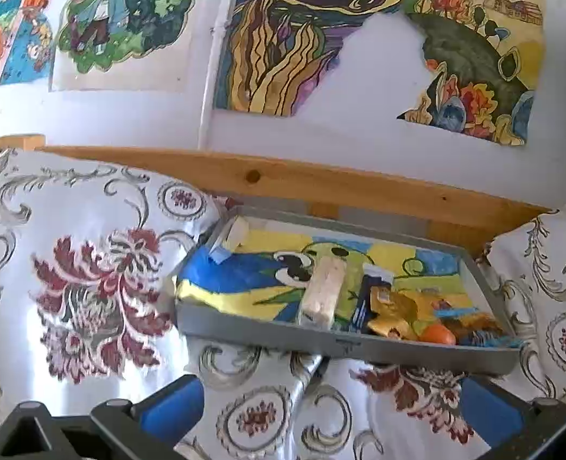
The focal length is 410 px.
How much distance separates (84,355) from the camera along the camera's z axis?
1.035ft

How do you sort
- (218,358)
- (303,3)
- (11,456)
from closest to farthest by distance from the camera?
(11,456)
(218,358)
(303,3)

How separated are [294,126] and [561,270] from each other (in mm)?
441

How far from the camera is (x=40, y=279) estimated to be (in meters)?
0.333

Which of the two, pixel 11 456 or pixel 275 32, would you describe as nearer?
pixel 11 456

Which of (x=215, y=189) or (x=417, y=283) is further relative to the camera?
(x=215, y=189)

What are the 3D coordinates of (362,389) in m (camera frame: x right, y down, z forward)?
(0.069, 0.142, 0.335)

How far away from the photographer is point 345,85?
23.62 inches

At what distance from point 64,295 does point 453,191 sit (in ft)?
1.737

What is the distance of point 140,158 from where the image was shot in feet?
1.866

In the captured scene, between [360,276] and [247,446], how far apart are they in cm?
28.1

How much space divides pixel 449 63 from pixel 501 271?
13.77 inches

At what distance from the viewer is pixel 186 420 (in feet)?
0.383

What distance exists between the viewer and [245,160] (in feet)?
1.875

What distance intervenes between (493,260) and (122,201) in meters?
0.476

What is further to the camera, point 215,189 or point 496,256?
point 215,189

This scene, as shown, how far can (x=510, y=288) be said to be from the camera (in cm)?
42.4

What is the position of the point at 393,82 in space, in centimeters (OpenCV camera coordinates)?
(16.8, -23.9, 59.4)

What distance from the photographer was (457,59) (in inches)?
22.55

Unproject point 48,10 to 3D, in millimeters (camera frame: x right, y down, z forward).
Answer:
(-440, -413, 566)

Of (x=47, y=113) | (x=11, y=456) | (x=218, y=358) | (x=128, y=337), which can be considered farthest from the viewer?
(x=47, y=113)

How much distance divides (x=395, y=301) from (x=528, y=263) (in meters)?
0.197

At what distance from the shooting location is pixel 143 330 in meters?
0.360
